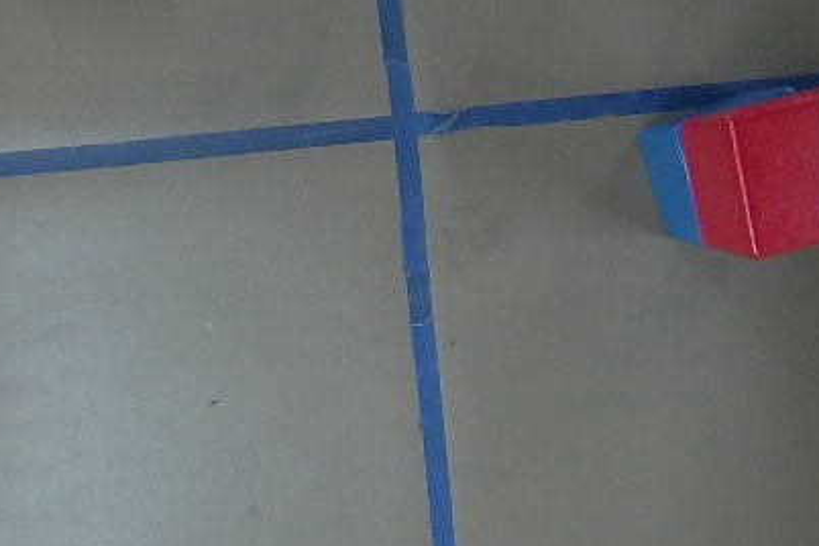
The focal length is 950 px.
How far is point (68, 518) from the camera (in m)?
0.414
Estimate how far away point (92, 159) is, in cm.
39.0
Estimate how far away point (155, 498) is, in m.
0.415
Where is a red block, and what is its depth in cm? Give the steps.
Pixel: (787, 176)
Edge pixels: (773, 100), (803, 248)
Apparent size = sqrt((803 - 773)^2 + (248 - 100)^2) = 151 px
Actual size: about 5.0 cm
Depth = focal length * actual size / apparent size = 950 * 5.0 / 151 = 31.5 cm
